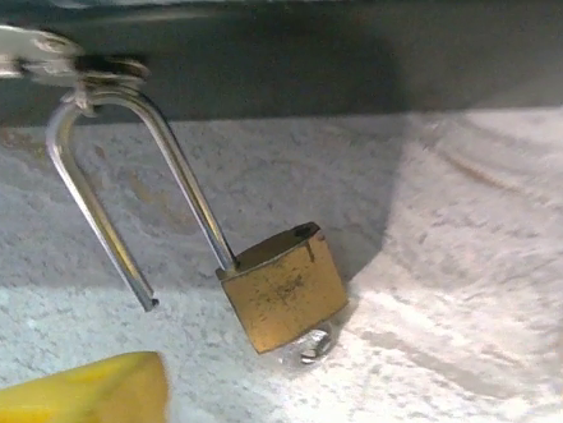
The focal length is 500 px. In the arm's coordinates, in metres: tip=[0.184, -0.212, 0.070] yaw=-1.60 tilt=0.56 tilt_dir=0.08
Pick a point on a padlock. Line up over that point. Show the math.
Padlock: pixel (282, 286)
Where the gripper would land: (377, 328)
Gap right in the picture ≈ -0.023 m
Gap up in the picture ≈ 0.014 m
Picture right, in the arm's axes = (cos(yaw), sin(yaw)) = (cos(-1.60), sin(-1.60)) = (-0.029, -1.000)
Picture up, in the arm's axes = (-sin(yaw), cos(yaw)) = (1.000, -0.029)
Move = gap right · picture right + gap up · picture up = -0.023 · (-0.029, -1.000) + 0.014 · (1.000, -0.029) = (0.015, 0.023) m
Goal = tip + move = (0.184, -0.212) + (0.015, 0.023) = (0.199, -0.189) m
Length of the move = √(0.015² + 0.023²) = 0.027 m
Lined up to begin with (within 0.02 m)? 0.027 ≥ 0.02, so no
